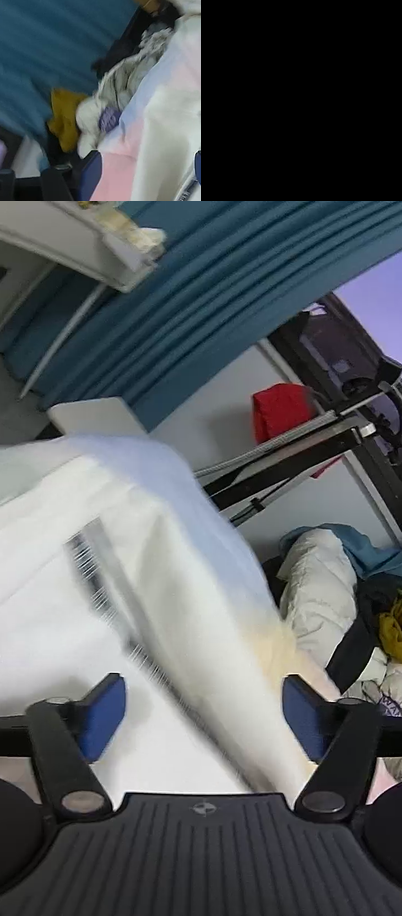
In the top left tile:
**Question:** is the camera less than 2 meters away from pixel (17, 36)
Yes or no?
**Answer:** yes

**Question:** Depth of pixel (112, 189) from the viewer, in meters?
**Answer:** 0.38 meters

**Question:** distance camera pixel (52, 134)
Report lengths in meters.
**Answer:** 1.28 meters

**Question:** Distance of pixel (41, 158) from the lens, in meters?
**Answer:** 1.43 meters

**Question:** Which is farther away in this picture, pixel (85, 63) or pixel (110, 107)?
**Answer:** pixel (85, 63)

